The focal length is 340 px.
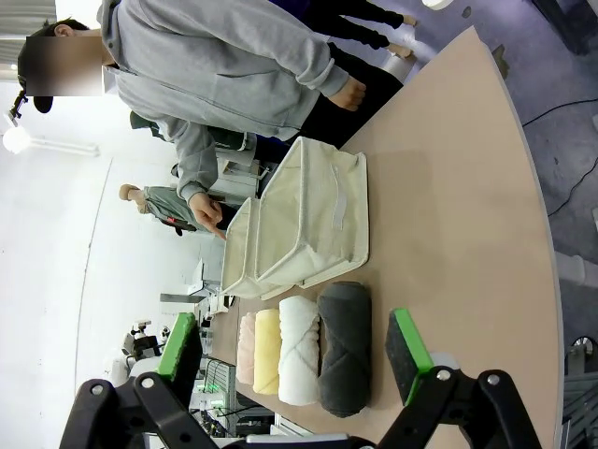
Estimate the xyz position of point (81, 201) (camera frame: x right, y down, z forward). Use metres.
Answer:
(-3.881, -0.524, 5.163)

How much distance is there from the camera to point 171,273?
5440 mm

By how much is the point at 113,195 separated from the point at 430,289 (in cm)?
633.7

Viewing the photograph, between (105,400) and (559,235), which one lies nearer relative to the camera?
(105,400)

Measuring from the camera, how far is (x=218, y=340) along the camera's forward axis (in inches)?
99.63

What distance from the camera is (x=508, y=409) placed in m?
0.07

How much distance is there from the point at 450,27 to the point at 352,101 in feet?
4.78

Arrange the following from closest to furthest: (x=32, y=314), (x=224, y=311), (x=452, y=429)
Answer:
(x=452, y=429) < (x=224, y=311) < (x=32, y=314)

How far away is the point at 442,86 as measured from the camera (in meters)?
0.45

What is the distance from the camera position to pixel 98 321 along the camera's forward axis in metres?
4.39

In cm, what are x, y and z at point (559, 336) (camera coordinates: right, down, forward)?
(24.3, 9.9, 24.2)

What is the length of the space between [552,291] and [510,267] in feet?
0.19

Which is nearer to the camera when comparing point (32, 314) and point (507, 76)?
point (507, 76)

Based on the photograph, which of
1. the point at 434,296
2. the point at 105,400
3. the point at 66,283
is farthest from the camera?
the point at 66,283

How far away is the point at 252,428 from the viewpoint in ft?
6.11

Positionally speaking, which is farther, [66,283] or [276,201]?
[66,283]

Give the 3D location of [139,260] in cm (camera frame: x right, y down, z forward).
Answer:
(-269.6, 49.4, 526.6)

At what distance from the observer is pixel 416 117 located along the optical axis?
505 millimetres

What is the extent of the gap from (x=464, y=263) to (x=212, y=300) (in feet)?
8.35

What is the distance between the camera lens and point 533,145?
109.1 centimetres

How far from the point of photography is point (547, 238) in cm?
27.5

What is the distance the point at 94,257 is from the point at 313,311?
5404 millimetres

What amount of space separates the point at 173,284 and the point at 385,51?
476.5 cm
